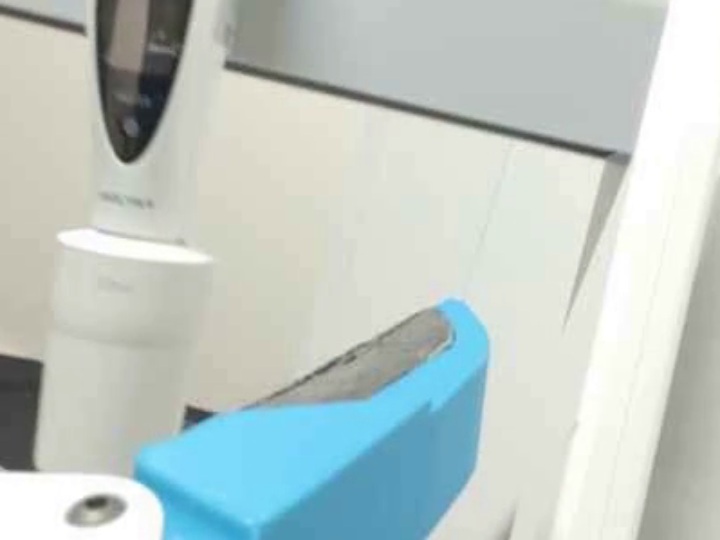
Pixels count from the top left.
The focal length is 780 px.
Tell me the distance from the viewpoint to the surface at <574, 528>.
around 195 millimetres
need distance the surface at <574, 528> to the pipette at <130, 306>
around 117 millimetres
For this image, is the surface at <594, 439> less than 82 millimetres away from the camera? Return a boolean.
false
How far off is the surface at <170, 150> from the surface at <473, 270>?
around 192 millimetres
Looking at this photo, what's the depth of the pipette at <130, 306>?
around 174 millimetres
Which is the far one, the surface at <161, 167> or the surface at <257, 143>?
the surface at <257, 143>
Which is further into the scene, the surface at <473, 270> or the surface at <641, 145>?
the surface at <473, 270>
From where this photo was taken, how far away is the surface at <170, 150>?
around 177 millimetres
